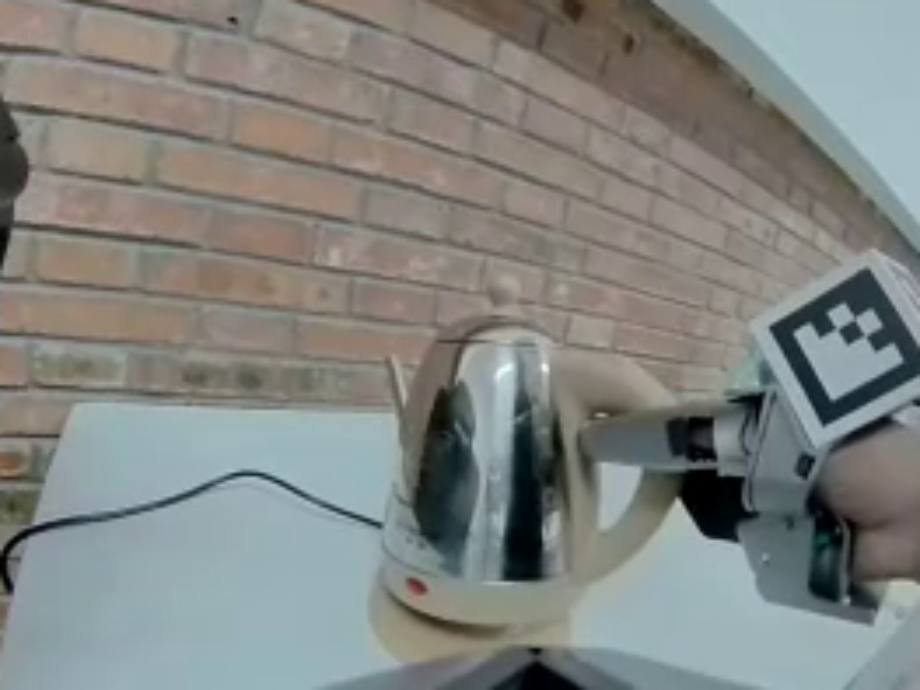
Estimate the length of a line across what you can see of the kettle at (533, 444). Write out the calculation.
True span ≈ 18.7 cm
Endpoints: (526, 624), (539, 330)
Span in pixels = √((539 - 526)² + (624 - 330)²) = 294 px
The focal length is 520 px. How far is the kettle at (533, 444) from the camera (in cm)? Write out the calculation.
Depth = focal length × true span / span in pixels = 520 × 18.7 / 294 = 33.1 cm
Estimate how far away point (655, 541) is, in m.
0.59
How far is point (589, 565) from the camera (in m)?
0.33
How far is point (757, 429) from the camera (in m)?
0.24
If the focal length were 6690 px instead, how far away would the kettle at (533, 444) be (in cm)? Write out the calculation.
Depth = focal length × true span / span in pixels = 6690 × 18.7 / 294 = 425.5 cm
